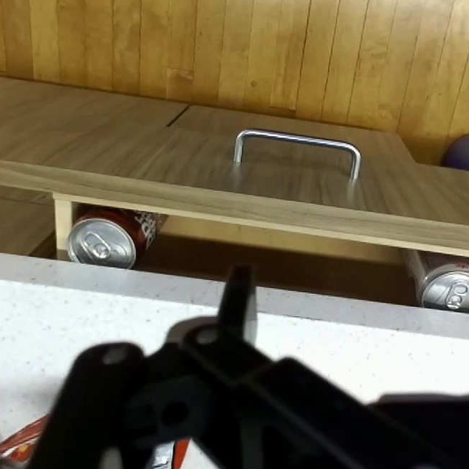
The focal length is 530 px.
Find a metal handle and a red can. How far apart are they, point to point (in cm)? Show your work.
Metal handle: pixel (355, 152), depth ≈ 44.5 cm
Red can: pixel (113, 233), depth ≈ 39.9 cm
Gap in the image plane ≈ 20.1 cm
Depth gap = 44.5 - 39.9 = 4.6 cm
Distance = √(gap in the image plane² + depth gap²) = √(20.1² + 4.6²) = 20.6 cm
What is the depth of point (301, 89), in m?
1.14
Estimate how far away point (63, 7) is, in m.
1.09
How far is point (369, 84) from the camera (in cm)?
112.8
